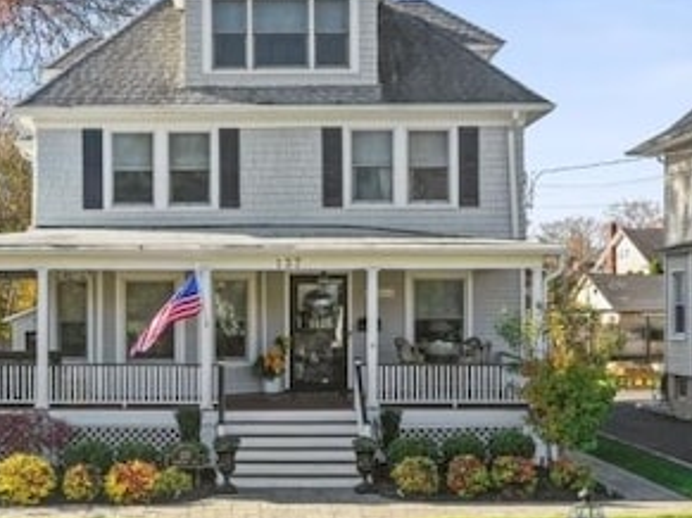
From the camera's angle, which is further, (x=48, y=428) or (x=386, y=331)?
(x=386, y=331)

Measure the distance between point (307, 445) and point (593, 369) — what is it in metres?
4.48

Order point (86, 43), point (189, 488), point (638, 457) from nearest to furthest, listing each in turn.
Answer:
point (189, 488) < point (638, 457) < point (86, 43)

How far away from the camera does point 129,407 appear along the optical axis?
1632 centimetres

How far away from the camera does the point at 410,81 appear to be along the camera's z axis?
20109mm

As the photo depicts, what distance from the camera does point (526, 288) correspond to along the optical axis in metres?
19.7

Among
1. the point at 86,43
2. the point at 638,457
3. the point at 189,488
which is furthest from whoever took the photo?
the point at 86,43

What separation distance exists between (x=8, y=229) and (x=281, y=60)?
19745 millimetres

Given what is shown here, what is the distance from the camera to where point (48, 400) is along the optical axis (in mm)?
16187

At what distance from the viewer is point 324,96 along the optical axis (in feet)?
64.5

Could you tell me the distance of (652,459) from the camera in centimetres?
1838

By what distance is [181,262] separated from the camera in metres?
16.4

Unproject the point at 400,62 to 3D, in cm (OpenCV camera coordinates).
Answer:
(102, -379, 2061)

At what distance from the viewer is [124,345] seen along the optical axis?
740 inches

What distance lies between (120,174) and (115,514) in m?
7.88

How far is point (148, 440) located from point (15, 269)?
11.5 feet

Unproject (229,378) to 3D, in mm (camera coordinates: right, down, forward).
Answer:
(-2122, 2184, 18674)

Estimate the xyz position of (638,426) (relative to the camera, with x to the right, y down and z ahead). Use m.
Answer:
(6.58, 3.82, 24.13)

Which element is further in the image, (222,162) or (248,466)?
(222,162)

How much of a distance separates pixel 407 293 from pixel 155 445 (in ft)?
18.9

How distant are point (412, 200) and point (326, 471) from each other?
6076 mm

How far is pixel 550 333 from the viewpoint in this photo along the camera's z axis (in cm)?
1498

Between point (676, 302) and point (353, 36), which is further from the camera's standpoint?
point (676, 302)
